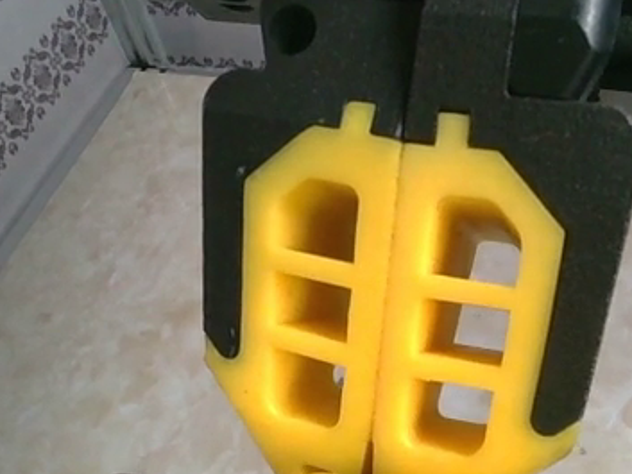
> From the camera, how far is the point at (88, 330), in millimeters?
About 679 millimeters.
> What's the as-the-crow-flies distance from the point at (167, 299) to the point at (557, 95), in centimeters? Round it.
About 64 centimeters.
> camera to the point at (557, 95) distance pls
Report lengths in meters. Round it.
About 0.07 meters.
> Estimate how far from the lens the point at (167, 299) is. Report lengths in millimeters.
About 685 millimeters.
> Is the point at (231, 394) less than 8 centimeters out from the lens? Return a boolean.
False
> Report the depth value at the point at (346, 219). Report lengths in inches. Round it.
About 4 inches.
